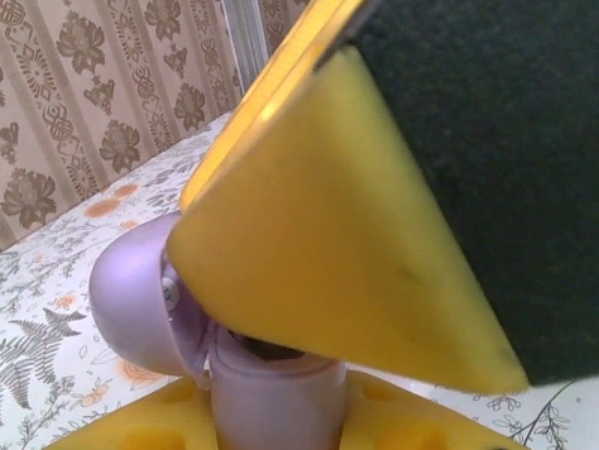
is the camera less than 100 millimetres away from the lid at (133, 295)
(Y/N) Y
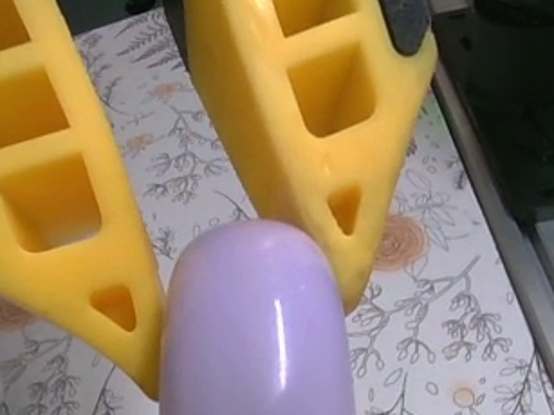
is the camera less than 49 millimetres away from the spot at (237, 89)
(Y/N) N
